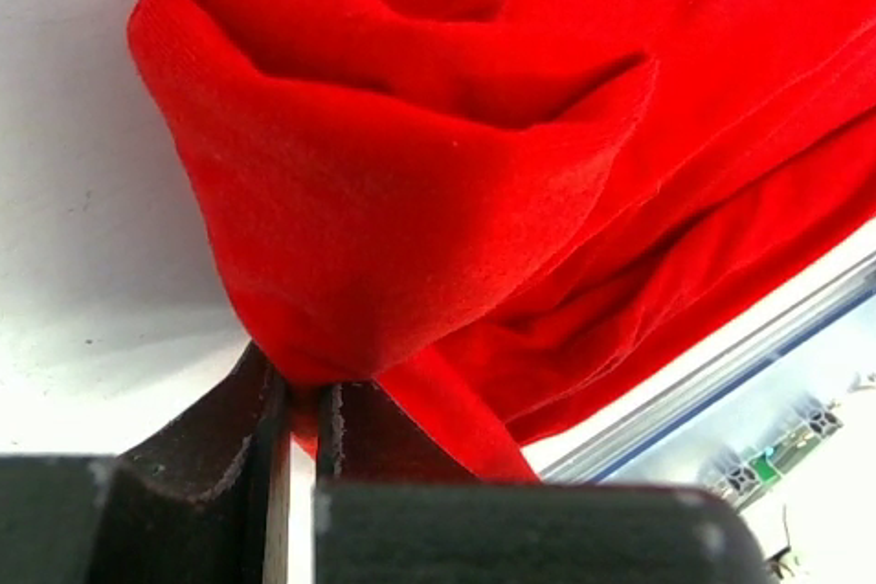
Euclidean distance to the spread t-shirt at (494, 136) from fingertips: 7.0 cm
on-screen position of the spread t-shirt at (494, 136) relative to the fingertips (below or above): above
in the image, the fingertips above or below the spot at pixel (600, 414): above
